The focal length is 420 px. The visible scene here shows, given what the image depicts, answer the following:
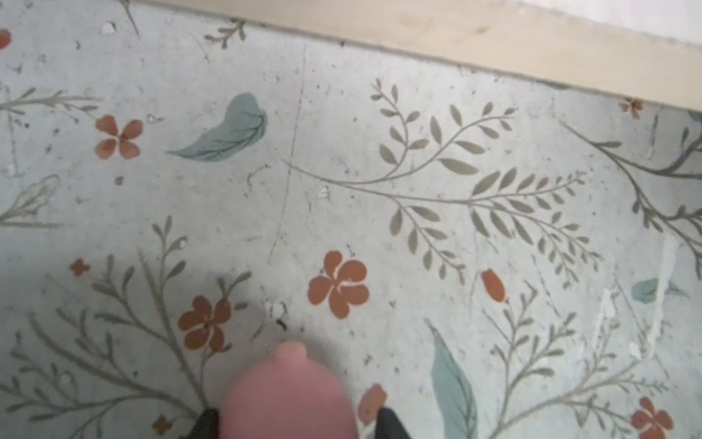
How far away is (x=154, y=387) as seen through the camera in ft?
0.31

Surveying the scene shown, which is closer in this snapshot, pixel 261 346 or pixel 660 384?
pixel 261 346

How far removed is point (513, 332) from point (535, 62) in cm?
7.9

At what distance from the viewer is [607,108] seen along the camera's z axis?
166 millimetres

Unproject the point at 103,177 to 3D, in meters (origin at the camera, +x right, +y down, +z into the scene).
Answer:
(-0.062, -0.010, 0.099)

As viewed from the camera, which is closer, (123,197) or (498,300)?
(123,197)

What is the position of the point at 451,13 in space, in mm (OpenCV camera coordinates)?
(15, -30, 68)

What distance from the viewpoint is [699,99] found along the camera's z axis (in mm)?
95

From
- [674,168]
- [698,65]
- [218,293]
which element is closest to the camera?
[698,65]

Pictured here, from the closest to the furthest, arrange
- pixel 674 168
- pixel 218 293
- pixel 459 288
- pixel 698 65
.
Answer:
1. pixel 698 65
2. pixel 218 293
3. pixel 459 288
4. pixel 674 168

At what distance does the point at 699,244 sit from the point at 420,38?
14.9 cm

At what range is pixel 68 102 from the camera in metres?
0.10

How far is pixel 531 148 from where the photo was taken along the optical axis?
149mm

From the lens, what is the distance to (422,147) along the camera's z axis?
0.441 ft

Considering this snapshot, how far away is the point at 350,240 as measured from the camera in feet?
0.39

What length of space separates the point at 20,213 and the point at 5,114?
0.02 m

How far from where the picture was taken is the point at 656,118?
17.4 cm

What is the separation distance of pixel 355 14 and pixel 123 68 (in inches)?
2.91

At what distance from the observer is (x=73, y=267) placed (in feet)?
0.31

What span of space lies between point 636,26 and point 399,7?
0.04 m

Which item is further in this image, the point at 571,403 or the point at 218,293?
the point at 571,403

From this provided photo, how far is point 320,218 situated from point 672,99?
0.08 meters

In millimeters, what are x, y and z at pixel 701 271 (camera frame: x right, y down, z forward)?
(119, 16, 165)
